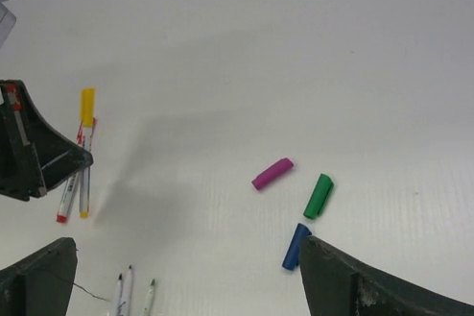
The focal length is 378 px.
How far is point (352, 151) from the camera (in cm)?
34.8
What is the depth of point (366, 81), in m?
0.367
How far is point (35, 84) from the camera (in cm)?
56.3
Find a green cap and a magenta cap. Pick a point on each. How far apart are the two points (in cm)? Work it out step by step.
Green cap: pixel (318, 196), depth ≈ 33.6 cm
Magenta cap: pixel (272, 173), depth ≈ 36.1 cm
Gap in the image plane ≈ 4.2 cm
Depth gap = 36.1 − 33.6 = 2.5 cm
Distance = √(gap in the image plane² + depth gap²) = √(4.2² + 2.5²) = 4.9 cm
